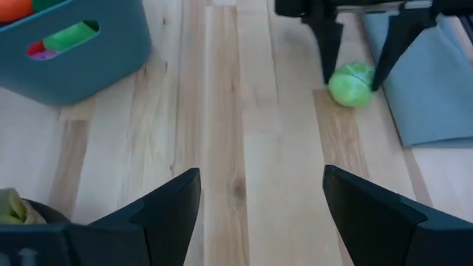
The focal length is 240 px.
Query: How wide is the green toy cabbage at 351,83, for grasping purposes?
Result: 1.8 inches.
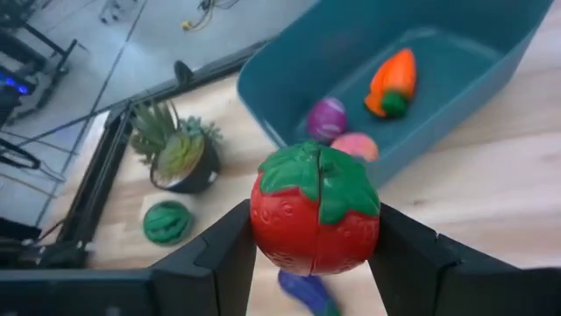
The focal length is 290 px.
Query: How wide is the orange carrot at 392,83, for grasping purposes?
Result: 2.0 inches.
